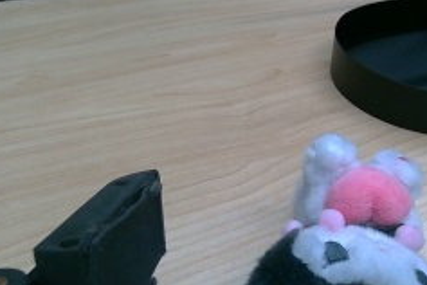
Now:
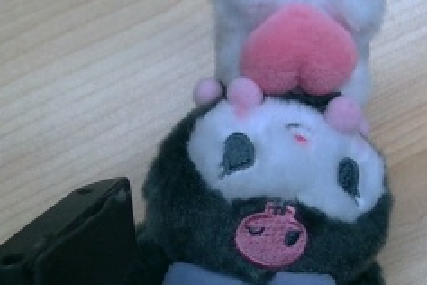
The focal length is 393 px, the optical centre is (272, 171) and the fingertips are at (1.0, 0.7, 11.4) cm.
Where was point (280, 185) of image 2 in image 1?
[374, 274]
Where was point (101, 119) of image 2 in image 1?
[182, 268]
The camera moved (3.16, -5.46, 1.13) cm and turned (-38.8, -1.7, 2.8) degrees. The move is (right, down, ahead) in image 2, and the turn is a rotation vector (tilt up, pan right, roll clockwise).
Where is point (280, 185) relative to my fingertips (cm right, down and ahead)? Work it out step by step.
Match in image 1: (374, 274)
Lens distortion: small
With the camera's turn undone = (374, 274) rotated by (38.8, 1.7, -2.8) degrees = (392, -11)
Shift in y = -11 − 185 = -196 px
Pixels from centre = -11 − 171 = -182 px
Depth = (focal length × move down − pixels from centre × move ahead) / shift = (393 × (-5.46) − (-182) × 1.13) / (-196) = (-2145.78 − (-205.66)) / (-196) = -1940.12 / (-196) = 9.9 cm
Right of the camera = (x − centre x) × depth / focal length = (280 − 272) × 9.9 / 393 = 0.2 cm
Down from the camera = (y − centre y) × depth / focal length = (185 − 171) × 9.9 / 393 = 0.4 cm
From the fingertips = (right, down, depth) − fingertips = (0.2, 0.4, 9.9) − (1.0, 0.7, 11.4) = (-0.8, -0.3, -1.5) cm
Would closing now pinch that exact spot? yes
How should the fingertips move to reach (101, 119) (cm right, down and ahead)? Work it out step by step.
Match in image 1: (182, 268)
Lens distortion: small
With the camera's turn undone = (182, 268) rotated by (38.8, 1.7, -2.8) degrees = (187, -7)
Shift in y = -7 − 119 = -126 px
Pixels from centre = -7 − 171 = -178 px
Depth = (focal length × move down − pixels from centre × move ahead) / shift = (393 × (-5.46) − (-178) × 1.13) / (-126) = (-2145.78 − (-201.14)) / (-126) = -1944.64 / (-126) = 15.4 cm
Right of the camera = (x − centre x) × depth / focal length = (101 − 272) × 15.4 / 393 = -6.7 cm
Down from the camera = (y − centre y) × depth / focal length = (119 − 171) × 15.4 / 393 = -2.0 cm
From the fingertips = (right, down, depth) − fingertips = (-6.7, -2.0, 15.4) − (1.0, 0.7, 11.4) = (-7.7, -2.7, 4.0) cm
Would closing now pinch that exact spot? no
